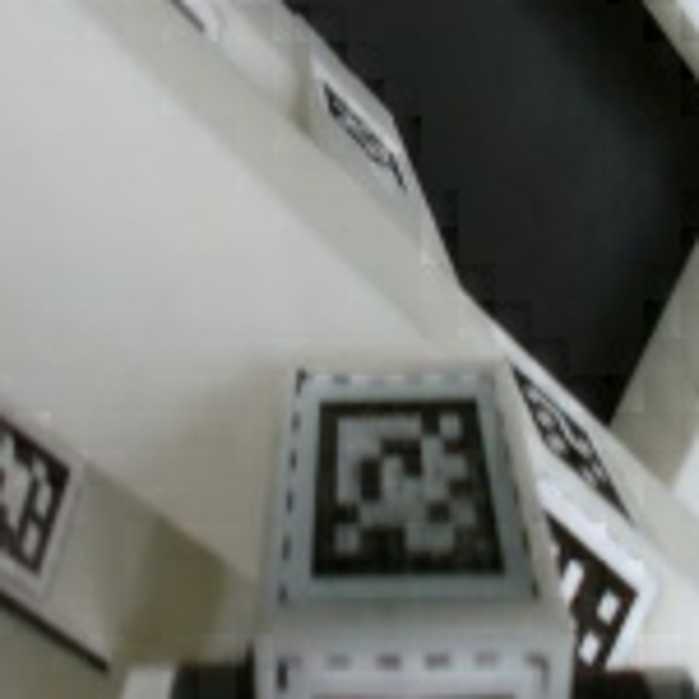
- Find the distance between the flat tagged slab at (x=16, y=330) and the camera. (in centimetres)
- 9.2 centimetres
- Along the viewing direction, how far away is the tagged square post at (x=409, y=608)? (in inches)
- 2.7 inches
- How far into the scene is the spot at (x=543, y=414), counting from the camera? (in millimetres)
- 117 millimetres
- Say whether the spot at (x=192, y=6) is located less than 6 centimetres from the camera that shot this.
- No
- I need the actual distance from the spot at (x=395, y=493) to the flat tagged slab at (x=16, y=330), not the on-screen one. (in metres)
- 0.050 metres
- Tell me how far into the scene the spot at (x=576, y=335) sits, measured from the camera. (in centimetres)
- 21.7 centimetres
